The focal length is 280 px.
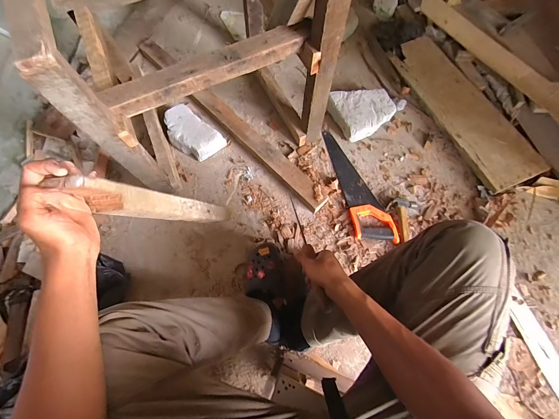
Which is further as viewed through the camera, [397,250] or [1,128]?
[1,128]

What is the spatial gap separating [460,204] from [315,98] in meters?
0.560

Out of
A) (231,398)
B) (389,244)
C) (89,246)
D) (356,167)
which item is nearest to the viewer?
(89,246)

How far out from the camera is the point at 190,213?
0.578m

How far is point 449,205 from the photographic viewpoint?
0.901 m

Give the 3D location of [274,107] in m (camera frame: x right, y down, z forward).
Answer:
(-0.018, -0.369, 1.021)

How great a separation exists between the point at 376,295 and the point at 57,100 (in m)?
0.674

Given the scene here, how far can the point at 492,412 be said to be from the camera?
33.2 centimetres

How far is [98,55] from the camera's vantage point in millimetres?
663

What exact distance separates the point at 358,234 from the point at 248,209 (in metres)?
0.344

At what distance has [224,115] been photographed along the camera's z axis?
968 millimetres

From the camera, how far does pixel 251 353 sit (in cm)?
74.5

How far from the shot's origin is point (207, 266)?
0.829 meters

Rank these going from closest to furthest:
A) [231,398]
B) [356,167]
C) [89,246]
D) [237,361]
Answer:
[89,246], [231,398], [237,361], [356,167]

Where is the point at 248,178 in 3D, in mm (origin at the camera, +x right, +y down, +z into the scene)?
(-105, -103, 937)

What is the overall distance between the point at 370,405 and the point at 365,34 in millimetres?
1217

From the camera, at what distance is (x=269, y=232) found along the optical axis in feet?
2.853

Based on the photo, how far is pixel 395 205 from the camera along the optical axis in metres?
0.879

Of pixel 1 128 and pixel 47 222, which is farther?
pixel 1 128

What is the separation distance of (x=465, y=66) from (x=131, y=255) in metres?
1.297

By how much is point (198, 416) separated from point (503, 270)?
470mm

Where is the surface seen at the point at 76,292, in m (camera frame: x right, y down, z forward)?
(-0.227, 0.093, 0.315)
